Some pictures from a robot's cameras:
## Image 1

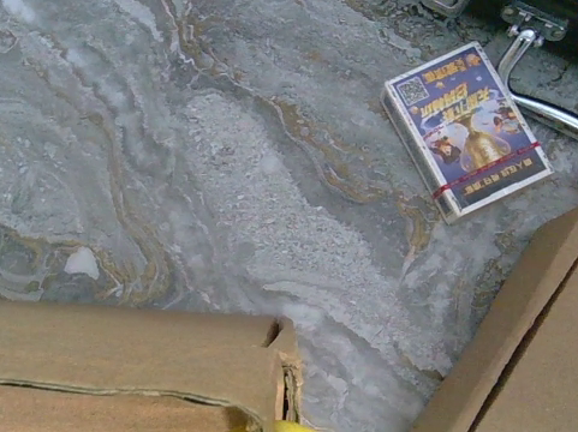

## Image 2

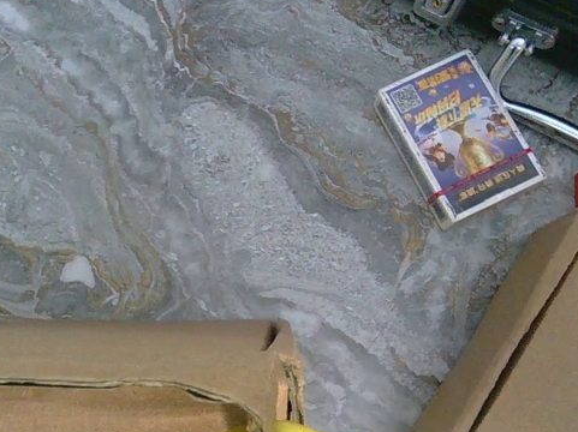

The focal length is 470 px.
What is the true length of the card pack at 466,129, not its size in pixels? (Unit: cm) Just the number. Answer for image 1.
8.8
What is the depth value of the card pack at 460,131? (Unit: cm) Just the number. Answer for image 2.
26.2
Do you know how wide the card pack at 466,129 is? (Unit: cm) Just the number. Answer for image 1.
6.2
